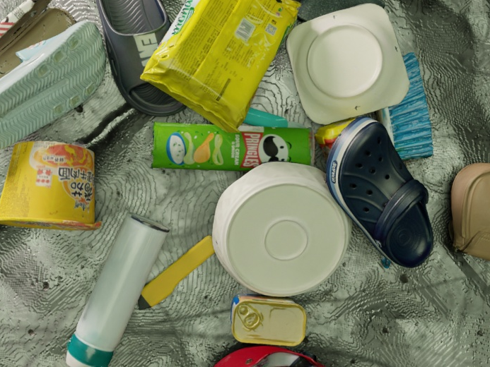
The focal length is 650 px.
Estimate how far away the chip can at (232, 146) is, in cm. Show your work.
Edges: (153, 145), (314, 150)
True size across the view ≈ 23.6 cm
Apparent size = √((314 − 153)² + (150 − 145)²) = 161 px
Depth = focal length × true size ÷ apparent size = 650 × 23.6 ÷ 161 = 95.3 cm
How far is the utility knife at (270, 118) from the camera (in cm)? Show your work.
Edges: (247, 113), (305, 127)
True size across the view ≈ 9.0 cm
Apparent size = √((305 − 247)² + (127 − 113)²) = 60 px
Depth = focal length × true size ÷ apparent size = 650 × 9.0 ÷ 60 = 97.5 cm
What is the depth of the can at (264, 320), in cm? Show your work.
Edges: (230, 317), (306, 323)
True size across the view ≈ 10.9 cm
Apparent size = √((306 − 230)² + (323 − 317)²) = 76 px
Depth = focal length × true size ÷ apparent size = 650 × 10.9 ÷ 76 = 93.2 cm
